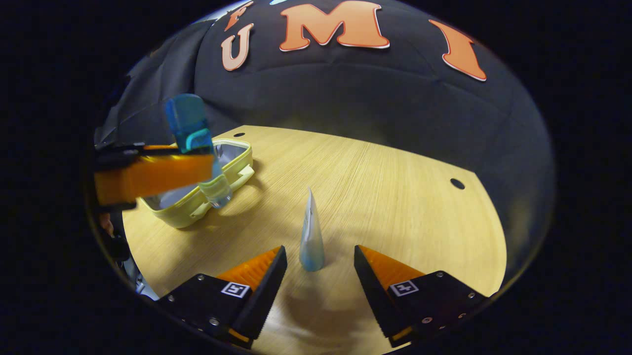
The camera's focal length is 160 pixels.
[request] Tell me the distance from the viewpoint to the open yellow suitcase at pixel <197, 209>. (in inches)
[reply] Around 8.3 in.
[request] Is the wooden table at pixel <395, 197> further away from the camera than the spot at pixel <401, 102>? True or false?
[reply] False
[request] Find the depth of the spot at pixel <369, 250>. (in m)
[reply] Around 0.133 m.
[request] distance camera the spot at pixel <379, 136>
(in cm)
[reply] 47.9 cm from the camera.
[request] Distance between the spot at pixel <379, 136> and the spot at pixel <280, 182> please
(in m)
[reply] About 0.360 m.
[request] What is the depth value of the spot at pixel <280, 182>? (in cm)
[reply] It's about 34.5 cm away.
